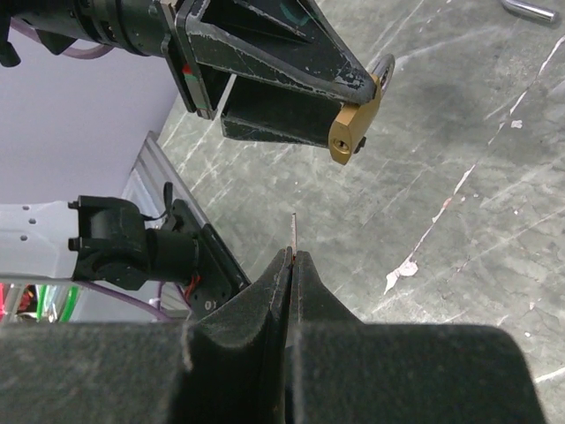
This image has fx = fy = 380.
Prompt: Depth estimate for point (65,209), please. Roughly is fine.
Response: 386 millimeters

Prompt: Under 200 millimeters from the camera, point (386,211)?
Response: Nope

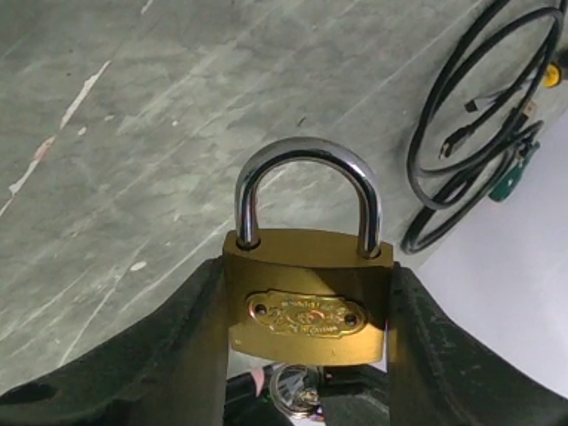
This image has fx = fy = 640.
Prompt: Depth estimate for point (55,177), please. Roughly is fine.
Response: 205 millimeters

Prompt: Under 300 millimeters from the camera, point (418,218)?
Response: Nope

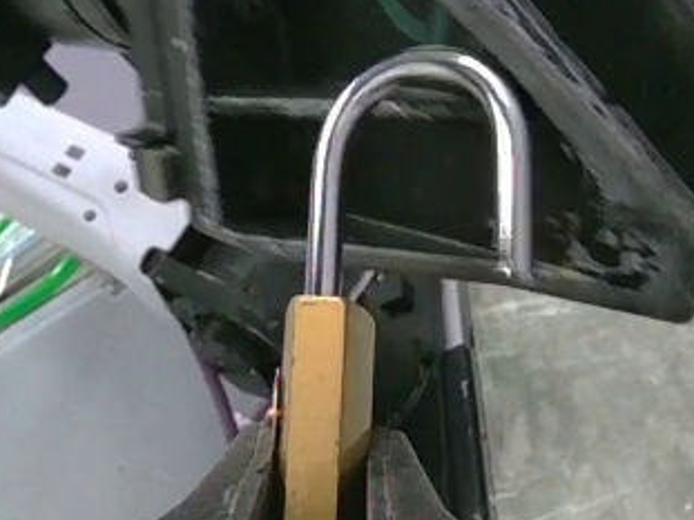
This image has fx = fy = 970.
Prompt: Depth estimate for point (32,398), please. Roughly is fine.
Response: 767 millimeters

Prompt: Under 920 millimeters from the camera, point (567,458)?
Response: Yep

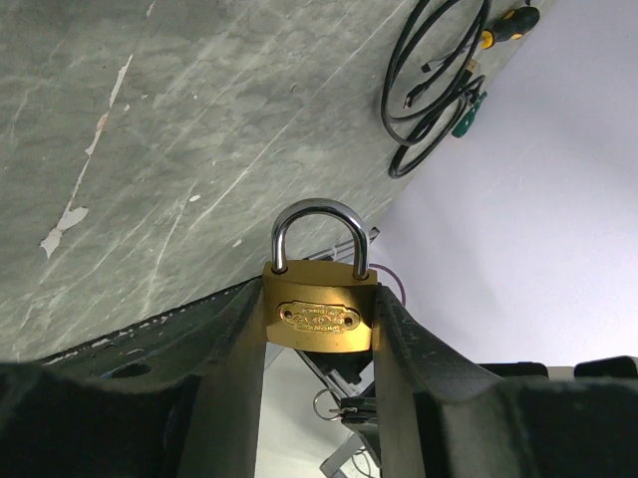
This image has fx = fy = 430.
Prompt: Depth estimate for point (312,340), please. Roughly is fine.
Response: 148 millimeters

Prompt: Under 20 millimeters from the camera, point (56,398)?
Response: Nope

